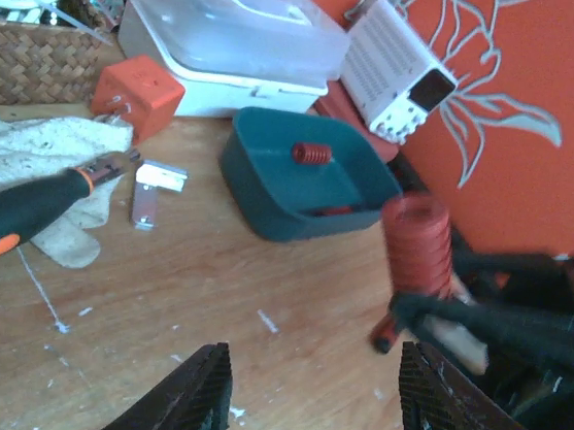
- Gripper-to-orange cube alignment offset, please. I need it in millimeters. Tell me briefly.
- Roughly 170 millimeters left and 18 millimeters up.
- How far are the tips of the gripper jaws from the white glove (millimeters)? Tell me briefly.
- My estimate: 340 millimeters.
